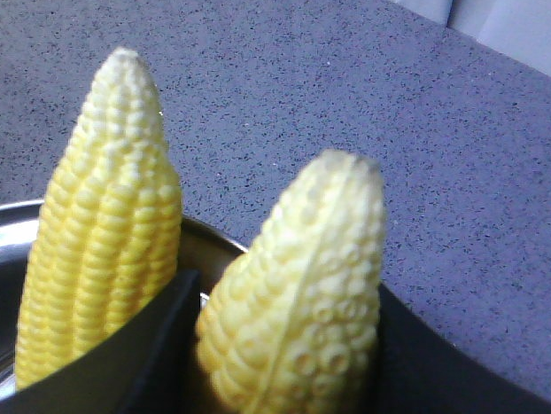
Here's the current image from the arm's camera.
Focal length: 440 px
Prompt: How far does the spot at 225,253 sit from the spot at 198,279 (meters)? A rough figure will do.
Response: approx 0.06 m

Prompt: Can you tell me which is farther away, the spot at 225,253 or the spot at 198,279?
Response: It would be the spot at 225,253.

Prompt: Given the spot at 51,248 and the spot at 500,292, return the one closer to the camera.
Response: The nearer one is the spot at 51,248.

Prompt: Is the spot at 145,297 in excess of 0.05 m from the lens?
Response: yes

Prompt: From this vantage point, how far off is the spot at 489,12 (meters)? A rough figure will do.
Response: Its depth is about 0.37 m.

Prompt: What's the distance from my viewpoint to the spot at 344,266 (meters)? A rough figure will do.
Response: Depth: 0.08 m.

